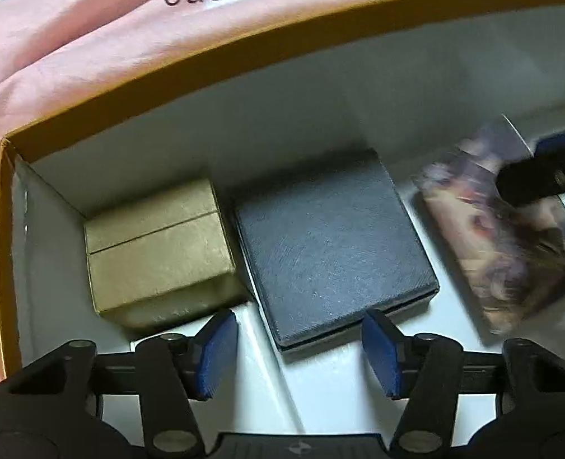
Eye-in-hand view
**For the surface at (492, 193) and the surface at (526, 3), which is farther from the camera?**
the surface at (492, 193)

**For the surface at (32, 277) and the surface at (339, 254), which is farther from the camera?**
the surface at (339, 254)

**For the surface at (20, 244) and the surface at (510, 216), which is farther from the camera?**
the surface at (510, 216)

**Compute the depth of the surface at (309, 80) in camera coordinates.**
about 14.5 centimetres

